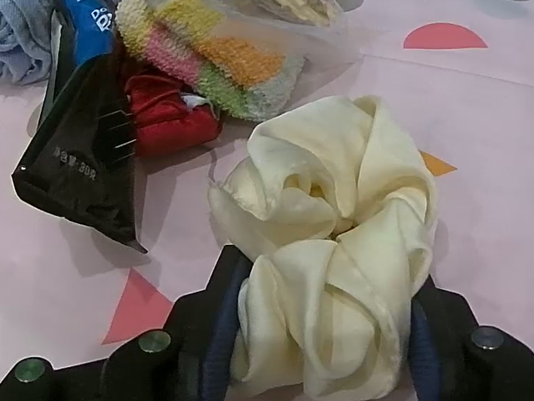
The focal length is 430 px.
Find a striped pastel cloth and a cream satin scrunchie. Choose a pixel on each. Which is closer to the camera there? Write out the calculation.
Striped pastel cloth: at (211, 51), depth ≈ 13.2 cm
Cream satin scrunchie: at (337, 226), depth ≈ 10.2 cm
Comparison: 10.2 < 13.2
Closer to the camera: cream satin scrunchie
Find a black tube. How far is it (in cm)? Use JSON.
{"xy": [84, 107], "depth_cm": 11.2}
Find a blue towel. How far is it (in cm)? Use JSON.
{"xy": [28, 22], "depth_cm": 16.6}
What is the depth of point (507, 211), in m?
0.130
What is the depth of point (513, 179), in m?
0.138
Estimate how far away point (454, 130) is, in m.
0.153
